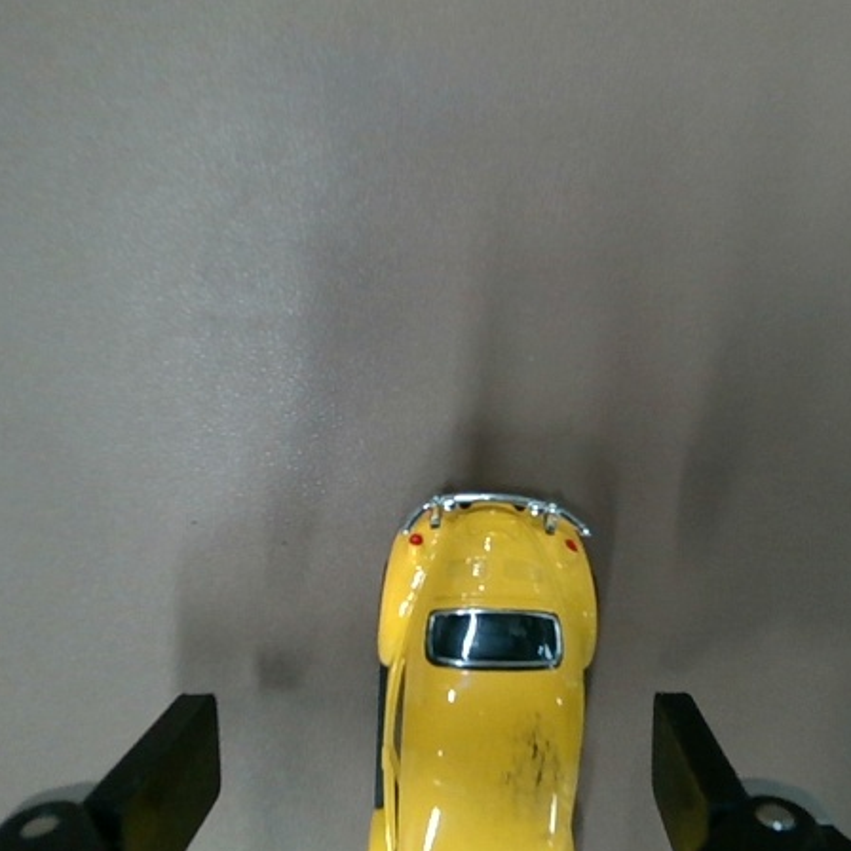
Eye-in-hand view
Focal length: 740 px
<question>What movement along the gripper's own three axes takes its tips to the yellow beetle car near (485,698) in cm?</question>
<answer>1 cm right, 2 cm up, 4 cm back</answer>
